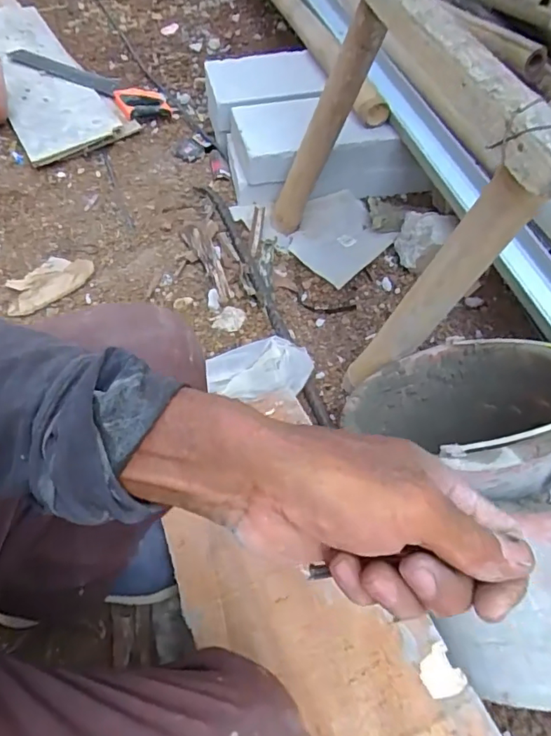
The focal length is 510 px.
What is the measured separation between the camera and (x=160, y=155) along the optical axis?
3.927 ft

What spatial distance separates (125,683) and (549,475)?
0.482m

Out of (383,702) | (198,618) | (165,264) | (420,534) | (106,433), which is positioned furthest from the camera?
(165,264)

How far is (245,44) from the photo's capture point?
1.486 metres

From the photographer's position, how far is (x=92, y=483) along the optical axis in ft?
0.853

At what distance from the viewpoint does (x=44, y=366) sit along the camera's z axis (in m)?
0.272

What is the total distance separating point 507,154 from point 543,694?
0.541m

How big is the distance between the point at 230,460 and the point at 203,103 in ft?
4.352

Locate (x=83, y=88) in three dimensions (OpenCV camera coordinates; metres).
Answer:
(-0.513, -0.742, 1.268)

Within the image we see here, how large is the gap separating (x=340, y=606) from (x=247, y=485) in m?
0.415

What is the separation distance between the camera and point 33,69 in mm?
1286

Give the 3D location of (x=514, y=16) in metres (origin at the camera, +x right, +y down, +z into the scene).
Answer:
(0.484, -0.718, 1.016)

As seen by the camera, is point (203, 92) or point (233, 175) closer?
point (233, 175)

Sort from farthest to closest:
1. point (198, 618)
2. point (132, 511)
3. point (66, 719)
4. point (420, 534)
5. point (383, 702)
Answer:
1. point (198, 618)
2. point (383, 702)
3. point (66, 719)
4. point (132, 511)
5. point (420, 534)

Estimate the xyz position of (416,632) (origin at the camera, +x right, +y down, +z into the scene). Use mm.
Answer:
(142, 269, 562)

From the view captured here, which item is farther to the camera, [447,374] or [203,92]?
[203,92]

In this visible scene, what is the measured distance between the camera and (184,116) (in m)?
1.316

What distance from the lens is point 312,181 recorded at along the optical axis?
3.355 ft

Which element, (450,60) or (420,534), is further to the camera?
(450,60)

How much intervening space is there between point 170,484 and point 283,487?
0.062m

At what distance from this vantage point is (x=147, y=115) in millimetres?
1243

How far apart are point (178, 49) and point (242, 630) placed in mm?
1535

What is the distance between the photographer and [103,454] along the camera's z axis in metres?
0.259
